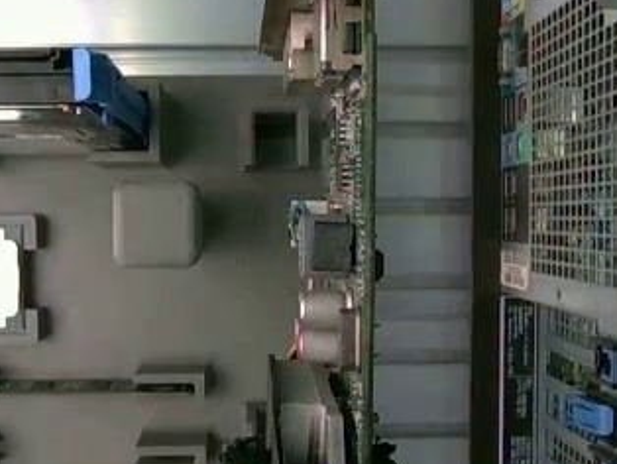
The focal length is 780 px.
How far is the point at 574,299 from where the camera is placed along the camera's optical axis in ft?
1.013

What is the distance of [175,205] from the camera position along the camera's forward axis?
0.259 metres

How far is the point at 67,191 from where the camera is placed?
393mm

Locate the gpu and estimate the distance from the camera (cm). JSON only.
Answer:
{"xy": [354, 262], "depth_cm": 14.2}

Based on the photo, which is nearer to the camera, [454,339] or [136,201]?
[136,201]

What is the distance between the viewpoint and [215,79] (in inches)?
15.63

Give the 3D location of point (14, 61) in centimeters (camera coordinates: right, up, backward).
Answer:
(-9.5, 5.5, -24.6)

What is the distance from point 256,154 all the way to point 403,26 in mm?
106

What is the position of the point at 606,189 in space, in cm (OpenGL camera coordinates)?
(10.6, 1.5, -28.3)

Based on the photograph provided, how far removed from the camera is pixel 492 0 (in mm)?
394

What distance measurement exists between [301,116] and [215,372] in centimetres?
14.0

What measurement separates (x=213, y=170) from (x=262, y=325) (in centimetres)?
8.4

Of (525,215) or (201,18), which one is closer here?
(525,215)

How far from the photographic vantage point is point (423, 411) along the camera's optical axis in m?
0.414

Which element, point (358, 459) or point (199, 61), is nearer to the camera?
point (358, 459)

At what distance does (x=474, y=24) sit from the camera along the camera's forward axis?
0.395m

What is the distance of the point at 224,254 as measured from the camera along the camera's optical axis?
0.400m

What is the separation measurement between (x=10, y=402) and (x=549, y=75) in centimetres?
30.5
